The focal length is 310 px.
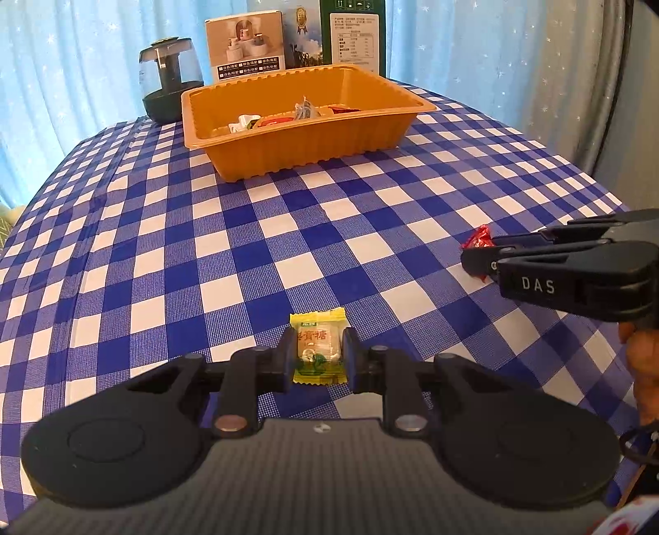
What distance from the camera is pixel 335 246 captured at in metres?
0.231

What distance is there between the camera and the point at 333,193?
28.2 centimetres

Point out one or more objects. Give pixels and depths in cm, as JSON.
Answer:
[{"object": "checked bench", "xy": [164, 247], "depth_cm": 23.6}, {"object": "yellow candy", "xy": [317, 350], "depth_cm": 13.8}, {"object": "orange tray", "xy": [307, 142], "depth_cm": 30.0}]

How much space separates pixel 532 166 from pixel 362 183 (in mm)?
259

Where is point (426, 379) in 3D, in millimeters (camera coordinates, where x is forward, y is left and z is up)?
(87, -33, -37)

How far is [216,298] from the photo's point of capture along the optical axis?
19.8 cm

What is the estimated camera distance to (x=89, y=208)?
0.288m

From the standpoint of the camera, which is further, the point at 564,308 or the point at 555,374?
the point at 555,374

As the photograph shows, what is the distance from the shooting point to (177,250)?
23.3 cm

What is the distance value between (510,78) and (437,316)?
104.4 centimetres

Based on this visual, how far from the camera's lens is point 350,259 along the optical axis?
22.2 centimetres

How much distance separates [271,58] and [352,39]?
148 millimetres

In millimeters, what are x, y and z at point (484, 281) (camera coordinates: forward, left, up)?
(201, -119, -15)

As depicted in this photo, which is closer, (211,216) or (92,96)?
(211,216)

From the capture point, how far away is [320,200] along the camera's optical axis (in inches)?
10.84

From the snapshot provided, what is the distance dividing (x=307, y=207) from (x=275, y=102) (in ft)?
0.815

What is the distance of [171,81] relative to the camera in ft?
1.537

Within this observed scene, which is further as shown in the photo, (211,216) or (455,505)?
(211,216)
